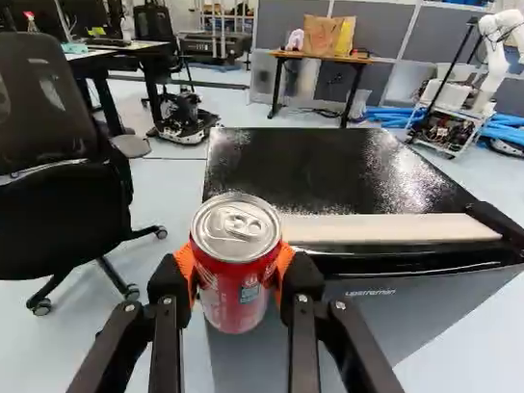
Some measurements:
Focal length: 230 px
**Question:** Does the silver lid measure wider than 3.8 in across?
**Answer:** No

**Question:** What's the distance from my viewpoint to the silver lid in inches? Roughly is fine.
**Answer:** The silver lid sits about 6 in away.

